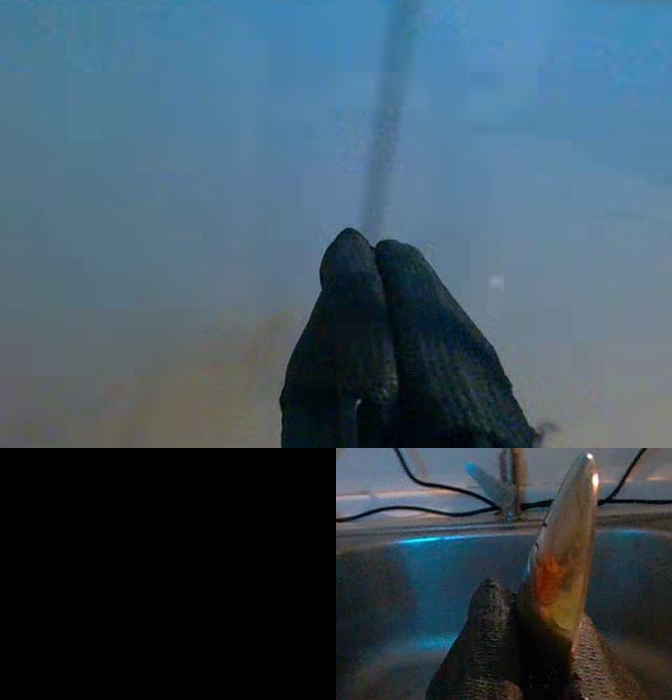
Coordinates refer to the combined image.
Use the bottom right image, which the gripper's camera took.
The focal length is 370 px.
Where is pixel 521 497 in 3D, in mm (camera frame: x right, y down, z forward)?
(23, -103, 494)

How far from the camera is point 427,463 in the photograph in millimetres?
480

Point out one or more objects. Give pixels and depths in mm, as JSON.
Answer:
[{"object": "steel sink basin", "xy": [343, 630], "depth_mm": 418}, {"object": "shiny metal spoon", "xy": [561, 569], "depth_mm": 64}]

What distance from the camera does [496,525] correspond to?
0.44m

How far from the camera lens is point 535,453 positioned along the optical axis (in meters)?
0.48

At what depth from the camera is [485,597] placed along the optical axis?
0.08 m

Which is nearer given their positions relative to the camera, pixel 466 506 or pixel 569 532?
pixel 569 532

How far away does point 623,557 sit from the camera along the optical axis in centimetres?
42.4

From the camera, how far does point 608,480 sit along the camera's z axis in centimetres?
48.9

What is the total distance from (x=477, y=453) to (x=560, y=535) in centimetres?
44.0

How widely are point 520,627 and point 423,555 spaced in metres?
0.38

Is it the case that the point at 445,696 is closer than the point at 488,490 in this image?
Yes

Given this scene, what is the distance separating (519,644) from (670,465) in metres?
0.49

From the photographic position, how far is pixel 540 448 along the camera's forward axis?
474mm

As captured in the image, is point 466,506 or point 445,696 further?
point 466,506

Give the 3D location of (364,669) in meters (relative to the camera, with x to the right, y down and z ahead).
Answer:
(-0.170, 0.115, 0.441)

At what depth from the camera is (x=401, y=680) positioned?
0.44 m
